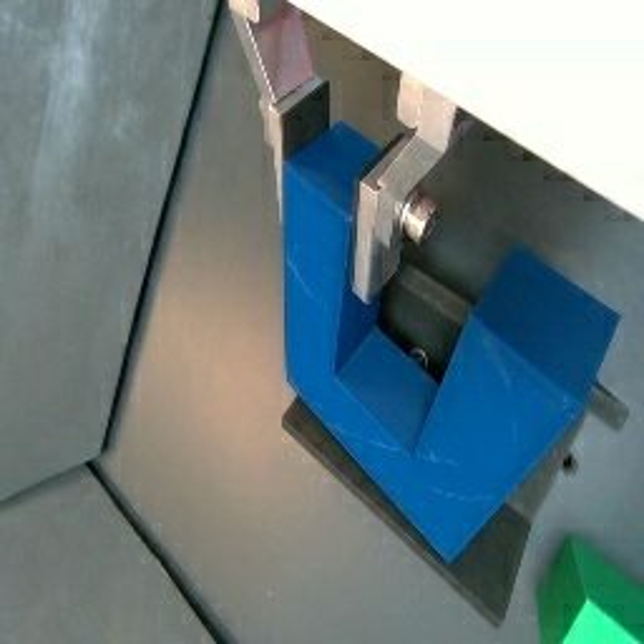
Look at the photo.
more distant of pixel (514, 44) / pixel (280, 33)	pixel (280, 33)
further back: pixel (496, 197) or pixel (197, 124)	pixel (197, 124)
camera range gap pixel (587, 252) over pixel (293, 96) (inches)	2
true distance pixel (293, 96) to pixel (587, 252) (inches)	6
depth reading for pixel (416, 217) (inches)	4
